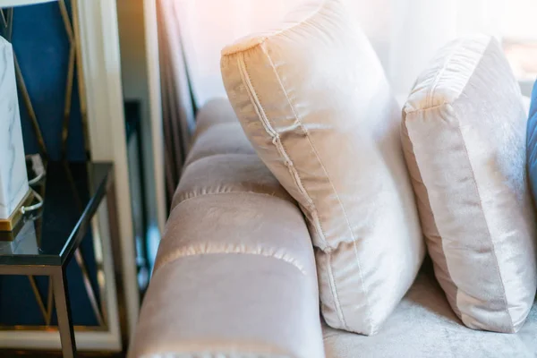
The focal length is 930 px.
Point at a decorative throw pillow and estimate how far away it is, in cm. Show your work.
Pixel: (474, 183)
Edges: (456, 41), (493, 328)
Size in the image = sqrt((493 - 456)^2 + (328 - 41)^2) = 289 px
Real size: about 44.0 cm
Distance = focal length * real size / size in the image = 930 * 44.0 / 289 = 141.6 cm
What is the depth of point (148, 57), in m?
1.777
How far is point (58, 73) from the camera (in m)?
1.716
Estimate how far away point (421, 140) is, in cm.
136.6
